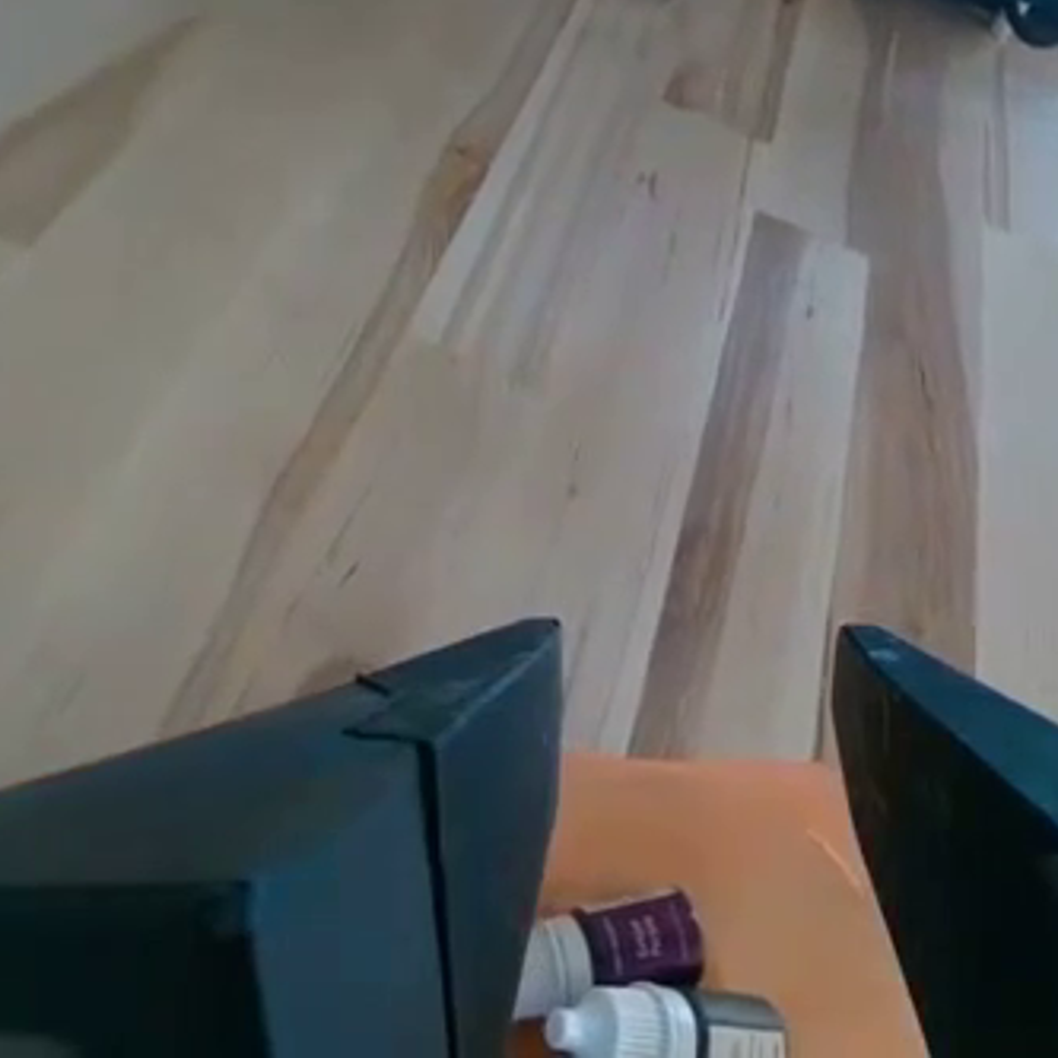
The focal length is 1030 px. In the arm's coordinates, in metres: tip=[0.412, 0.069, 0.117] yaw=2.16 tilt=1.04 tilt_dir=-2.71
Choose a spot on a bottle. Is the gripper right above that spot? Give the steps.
Bottle: pixel (633, 942)
Going straight down, the gripper lands at: (502, 949)
Offset right in the image: about 0.022 m
Offset up in the image: about -0.001 m
Image right, in the arm's axes = (cos(yaw), sin(yaw)) = (cos(2.16), sin(2.16)) = (-0.556, 0.831)
Image up, in the arm's axes = (-sin(yaw), cos(yaw)) = (-0.831, -0.556)
Move = offset right * image right + offset up * image up = 0.022 * (-0.556, 0.831) + (-0.001) * (-0.831, -0.556) = (-0.011, 0.019) m
Goal = tip + move = (0.412, 0.069) + (-0.011, 0.019) = (0.401, 0.088) m
Length of the move = sqrt((-0.011)^2 + 0.019^2) = 0.022 m
Lined up (within 0.02 m)? 0.022 >= 0.02, so no
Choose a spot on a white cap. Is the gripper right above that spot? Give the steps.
White cap: pixel (554, 980)
Going straight down, the gripper lands at: (502, 949)
Offset right in the image: about 0.007 m
Offset up in the image: about -0.009 m
Image right, in the arm's axes = (cos(yaw), sin(yaw)) = (cos(2.16), sin(2.16)) = (-0.556, 0.831)
Image up, in the arm's axes = (-sin(yaw), cos(yaw)) = (-0.831, -0.556)
Move = offset right * image right + offset up * image up = 0.007 * (-0.556, 0.831) + (-0.009) * (-0.831, -0.556) = (0.004, 0.011) m
Goal = tip + move = (0.412, 0.069) + (0.004, 0.011) = (0.416, 0.080) m
Length of the move = sqrt(0.004^2 + 0.011^2) = 0.012 m
Lined up (within 0.02 m)? 0.012 < 0.02, so yes
